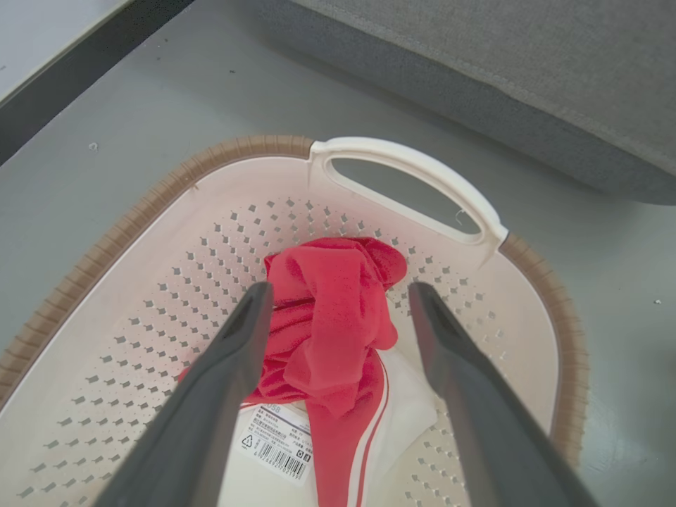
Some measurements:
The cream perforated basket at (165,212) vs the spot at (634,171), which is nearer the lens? the cream perforated basket at (165,212)
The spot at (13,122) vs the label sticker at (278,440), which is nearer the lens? the label sticker at (278,440)
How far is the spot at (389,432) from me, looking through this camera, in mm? about 244 mm
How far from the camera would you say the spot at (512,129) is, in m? about 0.254 m
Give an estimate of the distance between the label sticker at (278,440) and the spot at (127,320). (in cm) about 12.9 cm
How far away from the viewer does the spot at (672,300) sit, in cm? about 29.9 cm
